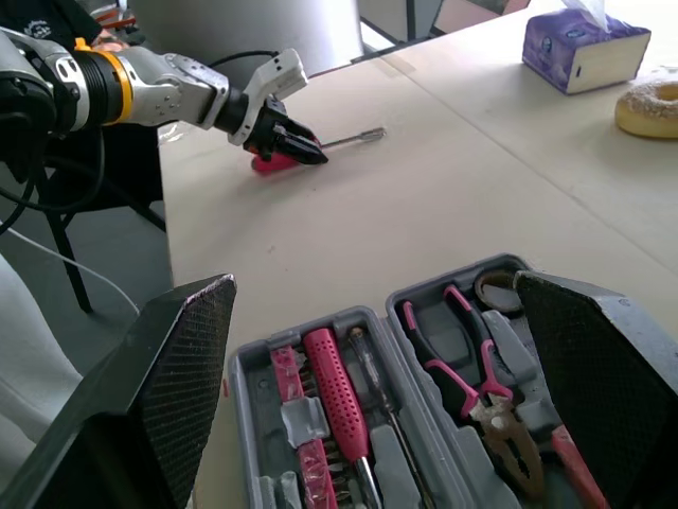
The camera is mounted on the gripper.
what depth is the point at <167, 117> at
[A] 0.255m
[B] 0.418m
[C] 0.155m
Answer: B
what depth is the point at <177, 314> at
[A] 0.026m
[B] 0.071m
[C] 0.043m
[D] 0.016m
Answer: B
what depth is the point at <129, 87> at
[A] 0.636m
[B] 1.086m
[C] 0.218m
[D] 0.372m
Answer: D
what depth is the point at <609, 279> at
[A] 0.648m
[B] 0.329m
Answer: B
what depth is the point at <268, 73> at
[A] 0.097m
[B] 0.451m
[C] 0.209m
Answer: B
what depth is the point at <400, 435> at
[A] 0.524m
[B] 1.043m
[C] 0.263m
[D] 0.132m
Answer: C
